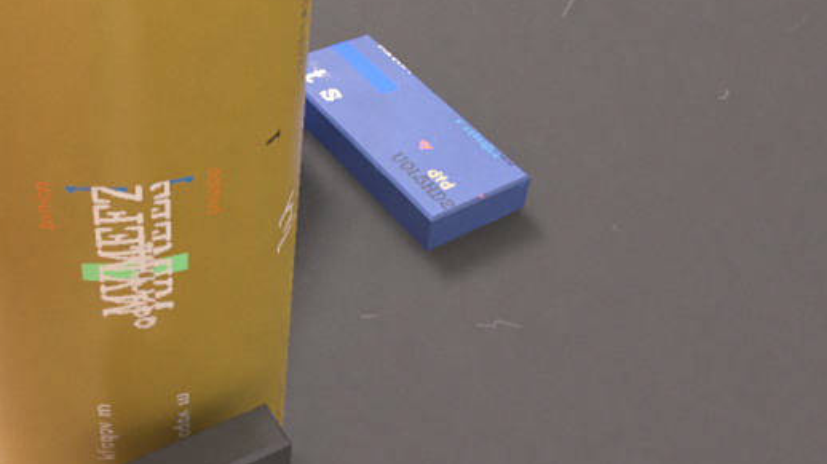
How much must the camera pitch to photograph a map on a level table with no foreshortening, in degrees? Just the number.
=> 47
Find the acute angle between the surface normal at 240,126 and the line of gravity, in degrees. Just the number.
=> 90
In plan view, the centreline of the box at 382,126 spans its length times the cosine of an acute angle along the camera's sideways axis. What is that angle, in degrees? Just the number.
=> 53
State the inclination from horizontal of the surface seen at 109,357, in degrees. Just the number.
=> 90
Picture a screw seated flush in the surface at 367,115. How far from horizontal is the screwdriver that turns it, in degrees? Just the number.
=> 90
